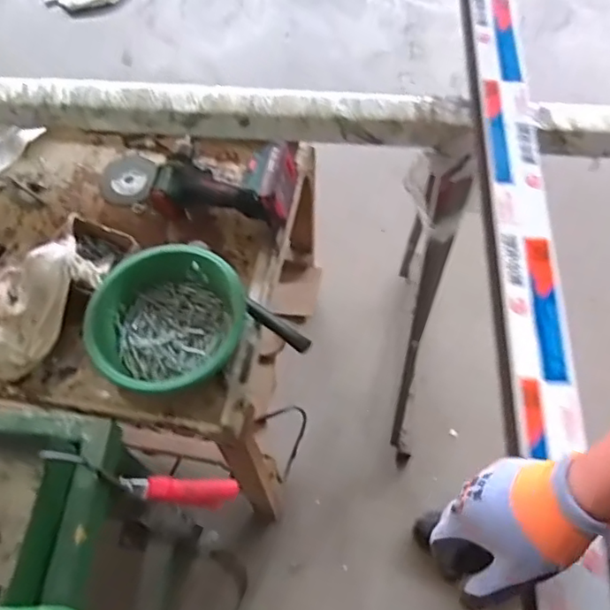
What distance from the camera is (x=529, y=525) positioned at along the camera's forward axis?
409 millimetres

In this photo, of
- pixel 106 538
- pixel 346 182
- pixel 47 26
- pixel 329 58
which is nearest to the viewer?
pixel 106 538

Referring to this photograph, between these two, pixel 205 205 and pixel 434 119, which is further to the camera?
pixel 205 205

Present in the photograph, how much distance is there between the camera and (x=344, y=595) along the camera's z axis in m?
1.252

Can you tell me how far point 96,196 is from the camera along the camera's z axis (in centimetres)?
104.7

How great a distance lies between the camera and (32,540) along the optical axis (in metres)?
0.624

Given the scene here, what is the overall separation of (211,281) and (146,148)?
0.334m

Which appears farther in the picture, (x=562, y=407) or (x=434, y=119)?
(x=434, y=119)

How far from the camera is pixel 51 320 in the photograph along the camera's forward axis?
2.830 ft

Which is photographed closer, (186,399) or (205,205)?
(186,399)

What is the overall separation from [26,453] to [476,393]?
1041mm

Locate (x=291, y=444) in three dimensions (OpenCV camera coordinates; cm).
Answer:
(-2.9, 29.7, 124.8)

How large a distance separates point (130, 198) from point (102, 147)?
0.133 metres

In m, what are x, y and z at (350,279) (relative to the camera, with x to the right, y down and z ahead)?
(0.134, -0.073, 1.737)

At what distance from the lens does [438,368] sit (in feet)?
4.737

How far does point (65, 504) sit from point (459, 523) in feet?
1.474

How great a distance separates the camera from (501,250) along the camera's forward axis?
23.56 inches

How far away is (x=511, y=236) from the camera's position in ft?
1.962

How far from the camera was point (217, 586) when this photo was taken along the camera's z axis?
48.63 inches

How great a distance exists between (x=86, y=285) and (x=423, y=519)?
0.874 meters

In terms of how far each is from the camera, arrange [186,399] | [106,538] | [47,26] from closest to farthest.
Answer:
[186,399], [106,538], [47,26]

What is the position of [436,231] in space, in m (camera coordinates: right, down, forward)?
(0.201, -0.112, 0.904)

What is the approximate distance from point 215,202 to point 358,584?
0.873 metres
